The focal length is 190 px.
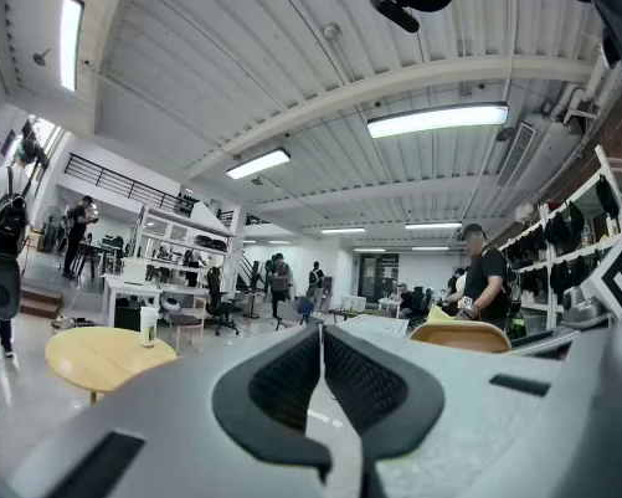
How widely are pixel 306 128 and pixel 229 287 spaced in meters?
3.378

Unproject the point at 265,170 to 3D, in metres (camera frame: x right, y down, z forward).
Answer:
(-0.823, -1.373, 3.083)

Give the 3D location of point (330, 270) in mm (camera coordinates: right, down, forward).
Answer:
(536, 580, 5036)

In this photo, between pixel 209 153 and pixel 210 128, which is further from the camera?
pixel 209 153

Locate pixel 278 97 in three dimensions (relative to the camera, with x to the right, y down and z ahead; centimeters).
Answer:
(-35.4, -155.1, 156.5)

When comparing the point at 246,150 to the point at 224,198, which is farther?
the point at 224,198

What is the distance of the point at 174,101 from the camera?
1.542 metres

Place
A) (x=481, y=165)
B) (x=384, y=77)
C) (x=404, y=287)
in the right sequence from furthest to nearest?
(x=404, y=287), (x=481, y=165), (x=384, y=77)

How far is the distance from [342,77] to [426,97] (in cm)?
84.1

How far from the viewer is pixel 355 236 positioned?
5291 millimetres

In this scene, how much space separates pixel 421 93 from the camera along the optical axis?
49.01 inches

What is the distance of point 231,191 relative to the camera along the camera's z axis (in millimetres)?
4095

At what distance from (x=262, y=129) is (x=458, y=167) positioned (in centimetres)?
278.0

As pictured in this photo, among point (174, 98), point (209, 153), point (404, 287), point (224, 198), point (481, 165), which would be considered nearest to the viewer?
point (174, 98)

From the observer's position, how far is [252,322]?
4.116 meters

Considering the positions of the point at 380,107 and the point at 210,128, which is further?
the point at 210,128

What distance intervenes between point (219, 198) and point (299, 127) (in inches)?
107.25

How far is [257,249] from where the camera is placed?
19.855 ft

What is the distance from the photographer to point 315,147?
232.3cm

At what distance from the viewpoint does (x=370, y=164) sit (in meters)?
2.547

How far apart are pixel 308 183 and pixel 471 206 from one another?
11.708ft

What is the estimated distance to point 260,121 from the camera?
1.927m

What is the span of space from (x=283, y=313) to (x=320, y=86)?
2949 mm
